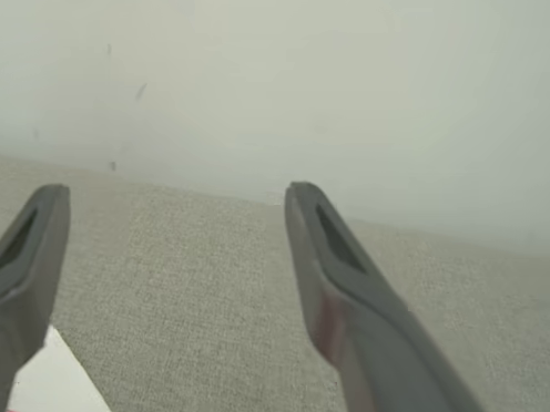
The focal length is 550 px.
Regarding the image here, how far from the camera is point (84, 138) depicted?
1.785ft

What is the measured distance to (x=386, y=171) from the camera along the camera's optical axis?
0.531m

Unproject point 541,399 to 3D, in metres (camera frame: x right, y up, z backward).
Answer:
(0.117, -0.086, -0.274)

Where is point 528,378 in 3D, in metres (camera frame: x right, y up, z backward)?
(0.116, -0.079, -0.283)

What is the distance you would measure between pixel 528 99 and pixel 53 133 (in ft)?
1.465

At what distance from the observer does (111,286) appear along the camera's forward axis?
27.9 centimetres

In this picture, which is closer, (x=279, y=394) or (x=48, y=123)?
(x=279, y=394)

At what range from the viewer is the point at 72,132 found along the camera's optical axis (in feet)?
1.774

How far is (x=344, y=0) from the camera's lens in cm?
44.7

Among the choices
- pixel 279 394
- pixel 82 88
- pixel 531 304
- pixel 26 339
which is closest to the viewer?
pixel 26 339

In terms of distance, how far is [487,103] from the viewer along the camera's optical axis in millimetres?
486

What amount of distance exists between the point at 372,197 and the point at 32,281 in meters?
0.485

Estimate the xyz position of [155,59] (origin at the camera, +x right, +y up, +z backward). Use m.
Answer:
(-0.112, 0.136, -0.488)

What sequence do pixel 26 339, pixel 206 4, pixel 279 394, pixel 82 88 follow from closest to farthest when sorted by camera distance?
pixel 26 339
pixel 279 394
pixel 206 4
pixel 82 88

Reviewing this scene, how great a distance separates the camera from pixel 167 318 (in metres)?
0.268

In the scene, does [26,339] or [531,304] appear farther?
[531,304]

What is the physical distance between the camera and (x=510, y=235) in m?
0.557

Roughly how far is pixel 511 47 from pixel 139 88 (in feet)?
1.064

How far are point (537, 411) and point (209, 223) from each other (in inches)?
7.58

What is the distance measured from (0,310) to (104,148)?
0.498 metres

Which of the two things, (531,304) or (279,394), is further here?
(531,304)

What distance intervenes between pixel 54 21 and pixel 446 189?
40.0cm

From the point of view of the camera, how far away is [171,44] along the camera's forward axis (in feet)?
1.570
